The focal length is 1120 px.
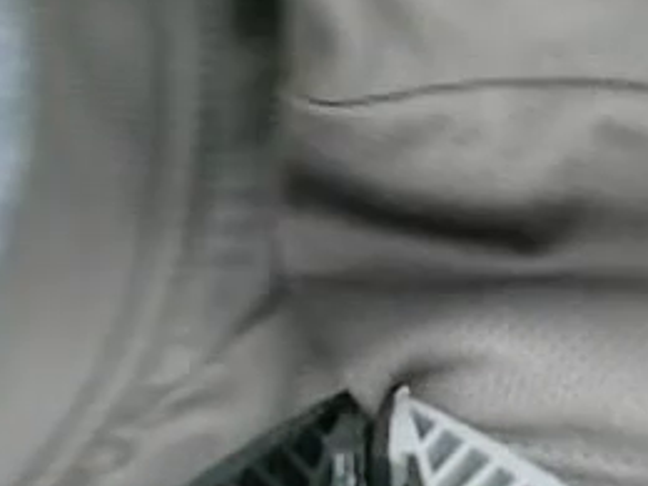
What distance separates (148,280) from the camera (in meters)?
0.157

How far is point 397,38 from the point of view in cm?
14.6

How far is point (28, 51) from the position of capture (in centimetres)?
16.3

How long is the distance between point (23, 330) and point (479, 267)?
6.3cm

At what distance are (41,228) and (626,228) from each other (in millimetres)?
81

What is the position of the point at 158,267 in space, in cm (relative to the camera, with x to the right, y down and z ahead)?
(-2.3, 0.3, 15.7)

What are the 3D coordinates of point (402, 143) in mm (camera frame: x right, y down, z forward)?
(10, -13, 148)

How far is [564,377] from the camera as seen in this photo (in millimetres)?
149

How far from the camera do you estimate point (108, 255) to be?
157 mm

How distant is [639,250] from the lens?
0.155 m

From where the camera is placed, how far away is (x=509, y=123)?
0.486ft

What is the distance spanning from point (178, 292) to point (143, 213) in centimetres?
1.2

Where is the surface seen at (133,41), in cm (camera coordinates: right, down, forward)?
(-2.6, -2.7, 15.7)

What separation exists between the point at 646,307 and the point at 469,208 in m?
0.029

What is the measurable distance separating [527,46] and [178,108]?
0.157 feet

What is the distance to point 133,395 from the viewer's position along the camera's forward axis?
0.159 meters

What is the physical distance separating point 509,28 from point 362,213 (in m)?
0.032

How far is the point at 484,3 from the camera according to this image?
0.147 m
